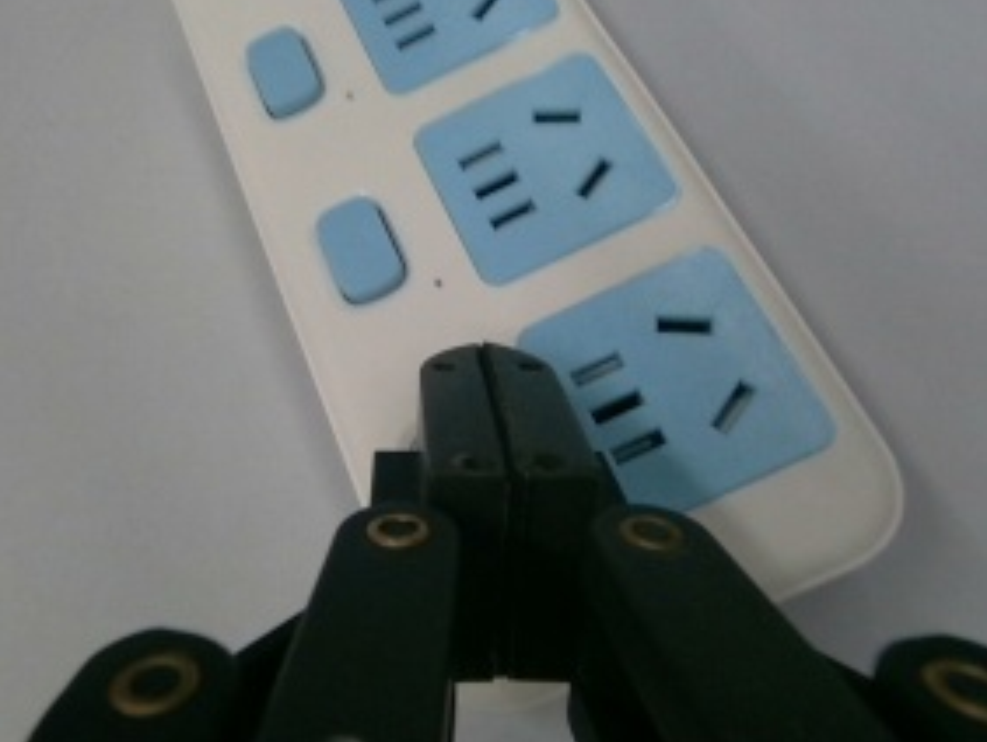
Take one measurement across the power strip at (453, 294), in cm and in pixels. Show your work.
Actual size ≈ 7.0 cm
Edges: (320, 384), (681, 143)
Size in the image = √((681 − 320)² + (384 − 143)²) = 434 px
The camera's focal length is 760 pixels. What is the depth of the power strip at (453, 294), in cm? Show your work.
Distance = focal length × actual size / size in the image = 760 × 7.0 / 434 = 12.3 cm
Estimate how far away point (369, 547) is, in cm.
6.7
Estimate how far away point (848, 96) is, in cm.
14.7
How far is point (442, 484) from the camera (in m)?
0.07
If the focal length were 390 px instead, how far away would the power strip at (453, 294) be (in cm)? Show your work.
Distance = focal length × actual size / size in the image = 390 × 7.0 / 434 = 6.3 cm
